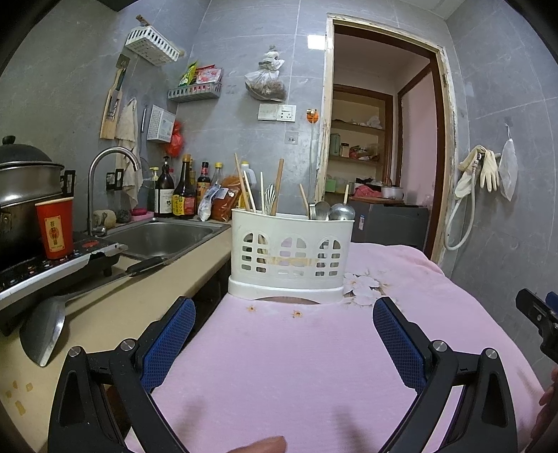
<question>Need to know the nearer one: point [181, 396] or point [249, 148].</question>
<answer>point [181, 396]</answer>
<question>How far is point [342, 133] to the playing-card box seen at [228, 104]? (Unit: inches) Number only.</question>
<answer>not in this picture</answer>
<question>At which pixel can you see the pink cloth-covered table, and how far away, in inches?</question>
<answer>[298, 370], 7.0 in</answer>
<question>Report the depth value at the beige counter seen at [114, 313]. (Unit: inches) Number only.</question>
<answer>8.0</answer>
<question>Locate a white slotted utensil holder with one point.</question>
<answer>[289, 250]</answer>
